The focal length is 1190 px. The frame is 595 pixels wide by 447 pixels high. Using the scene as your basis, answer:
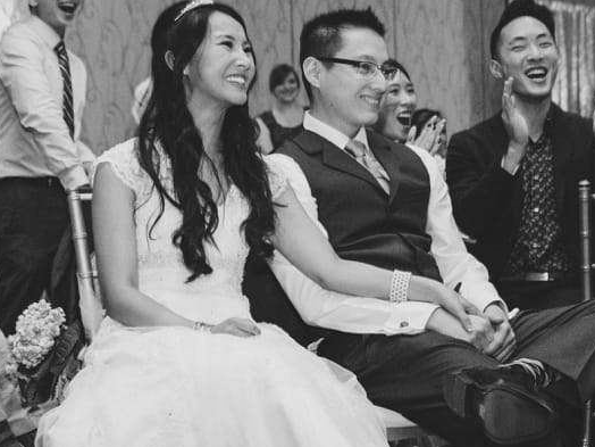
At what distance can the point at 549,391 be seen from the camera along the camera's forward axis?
210cm

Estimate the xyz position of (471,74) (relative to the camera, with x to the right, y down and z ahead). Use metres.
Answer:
(1.36, -1.16, 9.26)

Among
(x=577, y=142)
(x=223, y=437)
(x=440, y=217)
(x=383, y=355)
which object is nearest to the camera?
(x=223, y=437)

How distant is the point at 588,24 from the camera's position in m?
9.80

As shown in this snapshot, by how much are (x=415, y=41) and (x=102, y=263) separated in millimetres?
6926

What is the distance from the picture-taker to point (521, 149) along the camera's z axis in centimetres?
331

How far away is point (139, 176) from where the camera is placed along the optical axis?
7.67 ft

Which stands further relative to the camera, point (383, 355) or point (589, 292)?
point (589, 292)

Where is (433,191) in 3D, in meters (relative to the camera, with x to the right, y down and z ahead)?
(0.31, -0.07, 2.70)

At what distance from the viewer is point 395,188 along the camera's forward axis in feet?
8.49

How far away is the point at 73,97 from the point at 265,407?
259 centimetres

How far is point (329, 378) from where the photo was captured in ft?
6.47

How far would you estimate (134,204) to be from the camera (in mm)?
2320

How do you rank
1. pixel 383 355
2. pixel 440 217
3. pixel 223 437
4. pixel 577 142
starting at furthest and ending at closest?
1. pixel 577 142
2. pixel 440 217
3. pixel 383 355
4. pixel 223 437

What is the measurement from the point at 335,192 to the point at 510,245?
105 centimetres

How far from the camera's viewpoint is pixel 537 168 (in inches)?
135

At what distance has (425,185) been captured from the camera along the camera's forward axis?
264cm

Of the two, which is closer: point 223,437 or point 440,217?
point 223,437

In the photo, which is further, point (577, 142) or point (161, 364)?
point (577, 142)

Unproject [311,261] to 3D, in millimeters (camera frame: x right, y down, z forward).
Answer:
(29, 75, 2381)

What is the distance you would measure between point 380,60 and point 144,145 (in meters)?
0.59

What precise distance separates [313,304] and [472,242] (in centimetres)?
112

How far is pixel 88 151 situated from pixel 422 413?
2.46 meters
